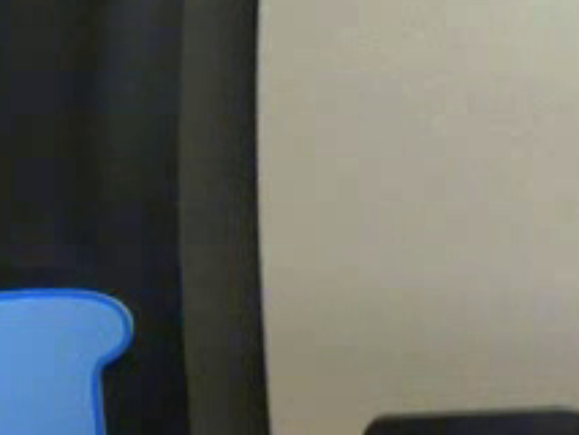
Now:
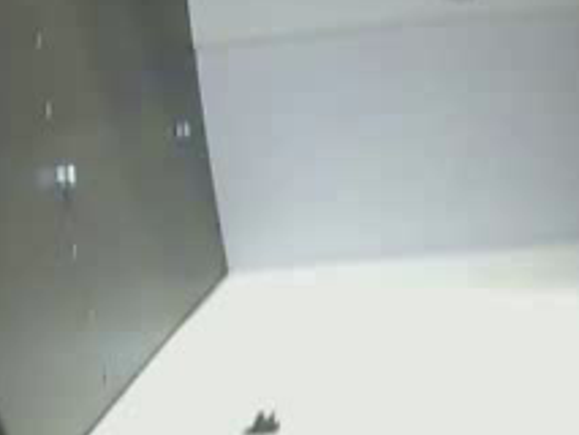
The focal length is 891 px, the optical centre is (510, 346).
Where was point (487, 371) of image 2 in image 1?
out of view
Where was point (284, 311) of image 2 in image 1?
out of view
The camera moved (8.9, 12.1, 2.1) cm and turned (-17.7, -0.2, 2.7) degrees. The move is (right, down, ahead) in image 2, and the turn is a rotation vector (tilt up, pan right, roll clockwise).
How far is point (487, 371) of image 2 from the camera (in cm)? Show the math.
In image 1: out of view, so can't triangulate
Estimated depth ≈ 36.5 cm
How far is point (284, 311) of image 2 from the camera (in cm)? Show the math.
In image 1: out of view, so can't triangulate
Estimated depth ≈ 45.5 cm
